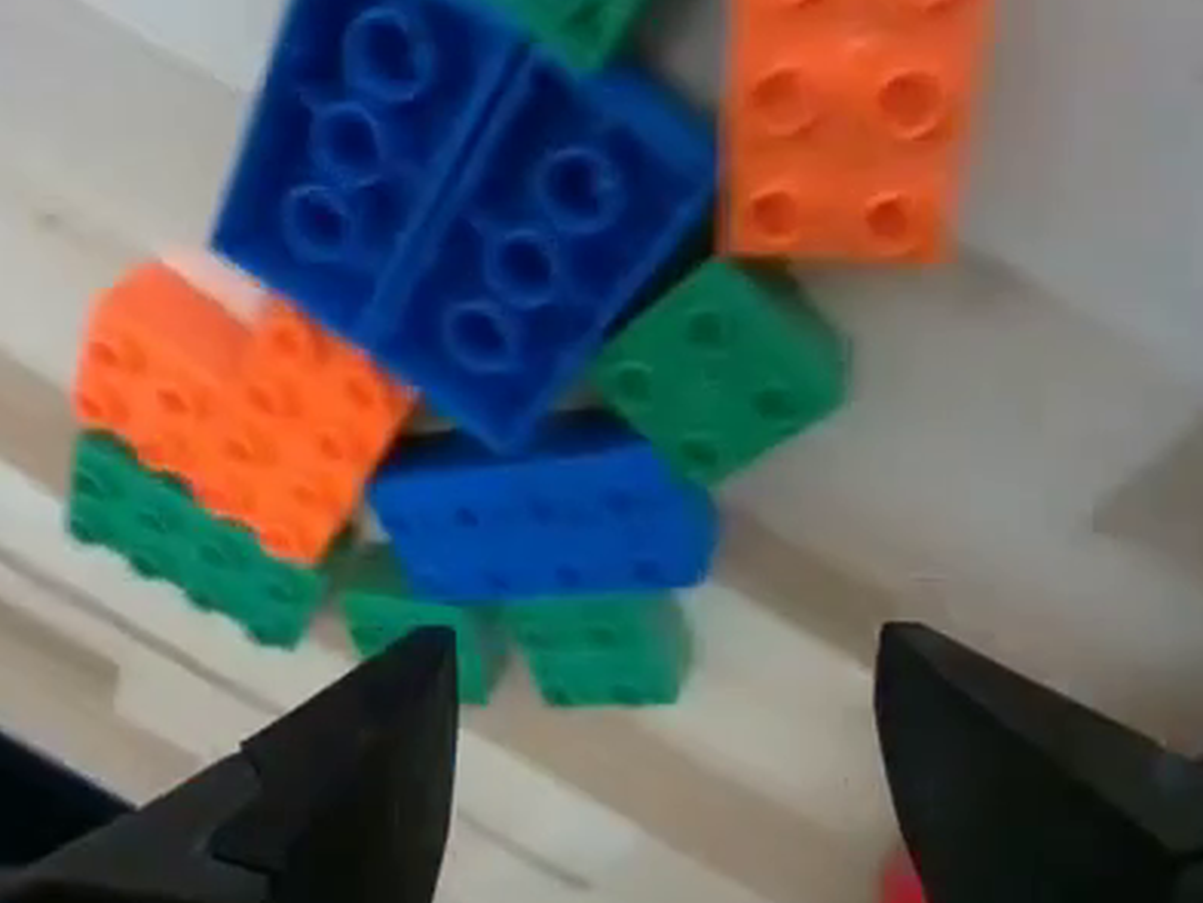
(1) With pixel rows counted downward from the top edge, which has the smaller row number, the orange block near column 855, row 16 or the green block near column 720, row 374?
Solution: the orange block
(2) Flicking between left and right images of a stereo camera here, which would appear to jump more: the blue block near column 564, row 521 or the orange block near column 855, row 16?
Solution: the orange block
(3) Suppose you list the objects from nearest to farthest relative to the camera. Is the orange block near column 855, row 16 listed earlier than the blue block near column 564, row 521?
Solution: yes
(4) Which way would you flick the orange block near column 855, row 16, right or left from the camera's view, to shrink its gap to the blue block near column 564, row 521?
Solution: left
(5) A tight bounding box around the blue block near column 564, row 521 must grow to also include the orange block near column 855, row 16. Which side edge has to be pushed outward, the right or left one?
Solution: right
